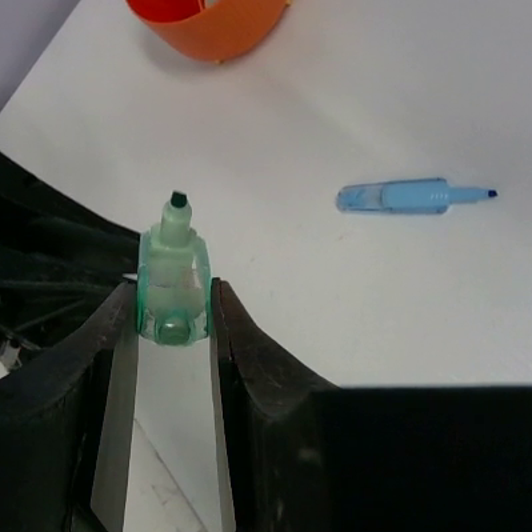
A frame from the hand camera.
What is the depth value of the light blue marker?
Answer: 39.7 centimetres.
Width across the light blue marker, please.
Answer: 2.5 centimetres.
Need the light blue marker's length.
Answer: 11.6 centimetres.
